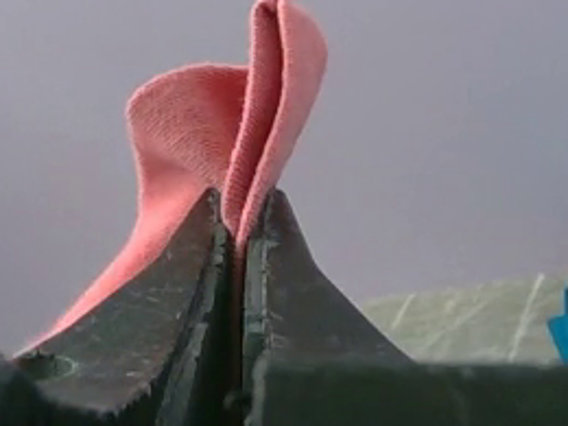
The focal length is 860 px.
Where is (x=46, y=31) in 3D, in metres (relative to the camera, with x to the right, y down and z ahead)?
(-0.265, -0.202, 0.940)

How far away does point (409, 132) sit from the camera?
35.72 inches

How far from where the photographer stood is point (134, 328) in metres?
0.087

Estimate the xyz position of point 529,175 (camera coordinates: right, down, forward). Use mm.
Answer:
(258, -40, 905)

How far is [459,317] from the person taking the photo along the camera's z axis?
962mm

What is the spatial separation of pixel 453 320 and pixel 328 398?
0.957 metres

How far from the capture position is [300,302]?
9.5cm

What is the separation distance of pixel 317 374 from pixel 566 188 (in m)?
0.918

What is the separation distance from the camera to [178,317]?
91 millimetres

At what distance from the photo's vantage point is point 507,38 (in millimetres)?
816

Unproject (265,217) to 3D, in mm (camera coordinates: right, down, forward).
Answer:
(-3, 0, 128)

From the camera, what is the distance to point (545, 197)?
916mm

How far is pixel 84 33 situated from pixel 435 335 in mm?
507

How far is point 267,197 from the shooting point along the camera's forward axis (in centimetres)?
13.5

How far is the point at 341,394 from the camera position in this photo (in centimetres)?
3.4
